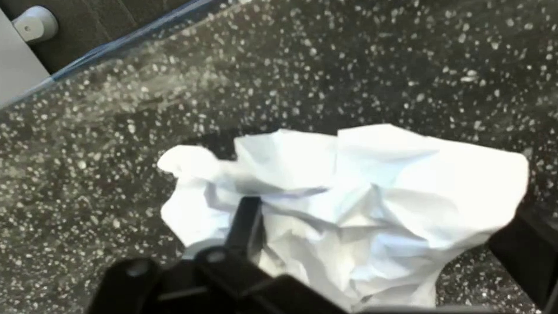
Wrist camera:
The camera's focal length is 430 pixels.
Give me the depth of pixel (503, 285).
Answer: Around 18.7 cm.
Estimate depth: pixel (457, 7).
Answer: Around 13.1 cm.
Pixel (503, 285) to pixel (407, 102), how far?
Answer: Around 10.0 cm.
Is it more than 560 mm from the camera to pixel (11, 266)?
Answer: Nope.
